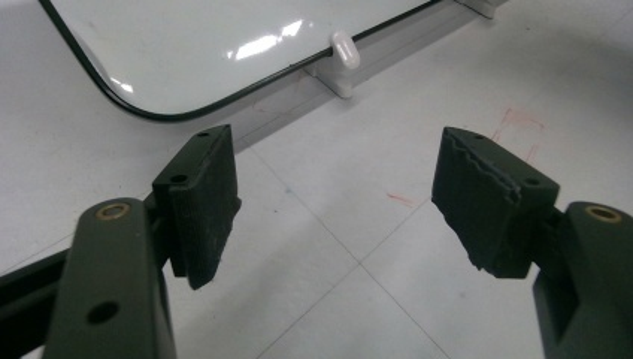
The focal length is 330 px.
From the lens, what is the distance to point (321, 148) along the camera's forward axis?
182 millimetres

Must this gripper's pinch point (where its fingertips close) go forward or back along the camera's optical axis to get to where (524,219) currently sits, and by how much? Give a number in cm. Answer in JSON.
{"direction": "back", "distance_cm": 3.2}

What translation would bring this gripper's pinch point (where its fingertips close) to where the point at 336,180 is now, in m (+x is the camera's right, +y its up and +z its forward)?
(0.006, -0.005, 0.064)

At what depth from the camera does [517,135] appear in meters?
0.20

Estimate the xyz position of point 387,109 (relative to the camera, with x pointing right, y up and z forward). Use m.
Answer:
(0.044, 0.044, 0.204)

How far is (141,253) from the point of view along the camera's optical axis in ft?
0.21

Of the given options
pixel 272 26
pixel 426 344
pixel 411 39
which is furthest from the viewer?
pixel 411 39

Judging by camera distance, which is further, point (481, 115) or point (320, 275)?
point (481, 115)

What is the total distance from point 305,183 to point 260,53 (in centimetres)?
6.9

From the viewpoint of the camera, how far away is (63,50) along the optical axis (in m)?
0.20

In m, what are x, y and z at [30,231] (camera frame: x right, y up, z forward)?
(-0.126, -0.023, 0.142)

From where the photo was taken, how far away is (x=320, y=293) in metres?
0.14

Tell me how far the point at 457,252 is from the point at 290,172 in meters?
0.09

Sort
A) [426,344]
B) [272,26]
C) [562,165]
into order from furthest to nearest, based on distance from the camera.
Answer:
[562,165]
[272,26]
[426,344]

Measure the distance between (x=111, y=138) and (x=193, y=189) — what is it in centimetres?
12.8

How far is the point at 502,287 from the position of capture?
0.488 ft

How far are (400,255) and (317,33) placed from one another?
123 mm

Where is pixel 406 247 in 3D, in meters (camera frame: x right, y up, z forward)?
(0.043, -0.032, 0.155)

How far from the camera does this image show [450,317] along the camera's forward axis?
0.456ft

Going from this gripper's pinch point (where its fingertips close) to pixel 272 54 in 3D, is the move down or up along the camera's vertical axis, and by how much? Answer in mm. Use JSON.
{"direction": "up", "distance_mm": 58}

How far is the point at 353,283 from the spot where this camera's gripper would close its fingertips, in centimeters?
6.3

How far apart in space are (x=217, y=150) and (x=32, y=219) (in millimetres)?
113

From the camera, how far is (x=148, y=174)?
0.16m

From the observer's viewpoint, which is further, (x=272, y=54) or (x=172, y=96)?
(x=272, y=54)

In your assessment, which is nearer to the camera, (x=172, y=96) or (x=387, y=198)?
(x=172, y=96)

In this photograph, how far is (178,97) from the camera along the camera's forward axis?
0.467 feet
